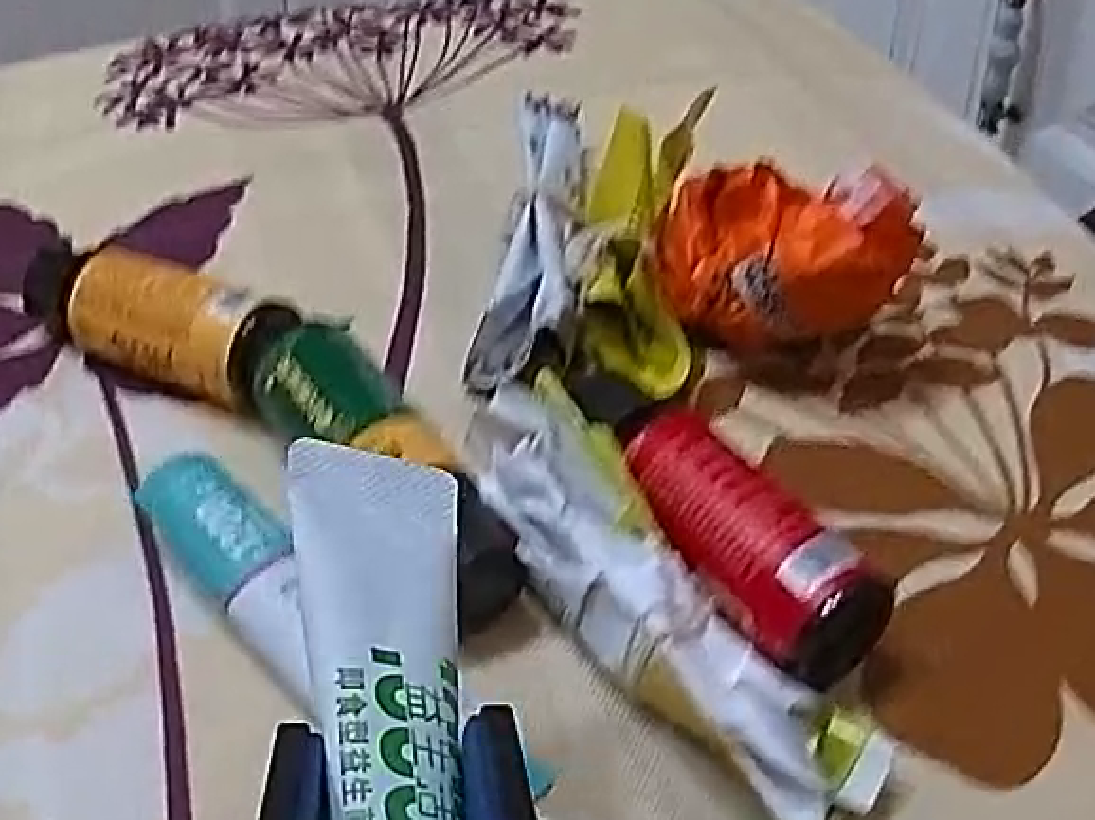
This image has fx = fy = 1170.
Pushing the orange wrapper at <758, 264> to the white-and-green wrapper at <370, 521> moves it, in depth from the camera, closer
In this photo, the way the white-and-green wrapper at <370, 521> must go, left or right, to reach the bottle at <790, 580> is right.
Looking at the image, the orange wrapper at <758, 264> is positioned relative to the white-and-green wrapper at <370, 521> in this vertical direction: up.
